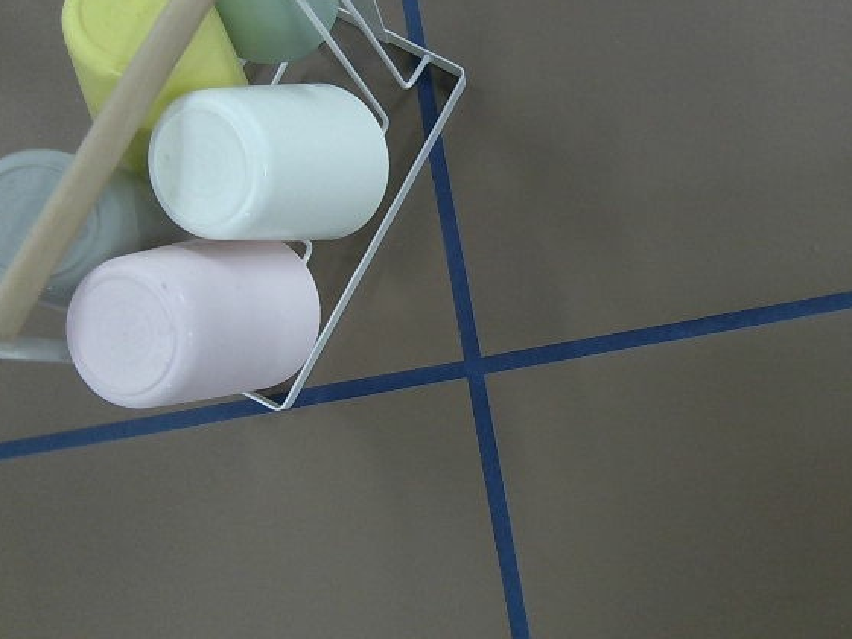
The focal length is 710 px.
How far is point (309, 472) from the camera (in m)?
0.407
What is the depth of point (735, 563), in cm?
39.0
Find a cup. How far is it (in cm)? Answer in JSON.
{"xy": [193, 320], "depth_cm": 25.9}
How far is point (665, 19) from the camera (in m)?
0.431
